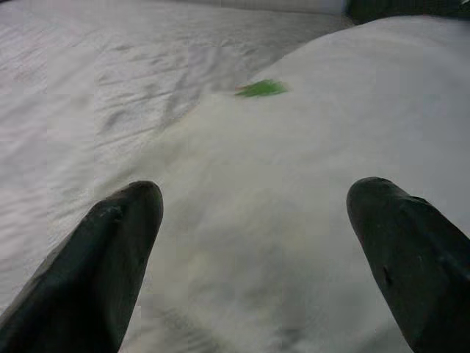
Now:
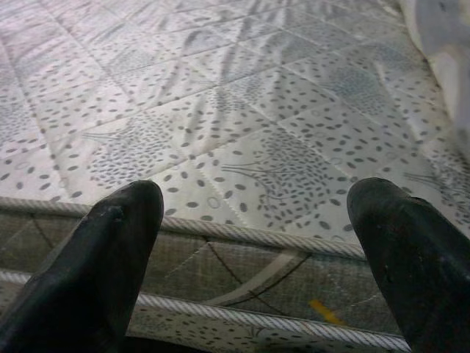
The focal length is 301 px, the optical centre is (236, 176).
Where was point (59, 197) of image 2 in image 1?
out of view
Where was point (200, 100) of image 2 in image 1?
hidden
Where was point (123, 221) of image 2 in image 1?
on the gripper
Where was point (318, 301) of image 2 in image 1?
out of view
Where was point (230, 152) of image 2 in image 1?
hidden
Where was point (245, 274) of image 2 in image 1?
out of view
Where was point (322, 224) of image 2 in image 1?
out of view
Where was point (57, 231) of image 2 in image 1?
out of view
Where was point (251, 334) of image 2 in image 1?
out of view
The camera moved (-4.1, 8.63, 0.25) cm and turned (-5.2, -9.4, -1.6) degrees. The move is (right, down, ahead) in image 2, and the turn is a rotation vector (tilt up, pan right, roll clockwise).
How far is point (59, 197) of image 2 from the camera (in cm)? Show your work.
In image 1: out of view, so can't triangulate
Depth by eye ≈ 23.8 cm
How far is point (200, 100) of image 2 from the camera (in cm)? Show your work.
In image 1: hidden, so can't triangulate
Depth by eye ≈ 33.8 cm
